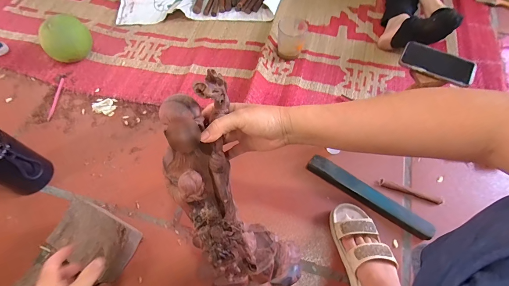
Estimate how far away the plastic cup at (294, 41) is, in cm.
84.6
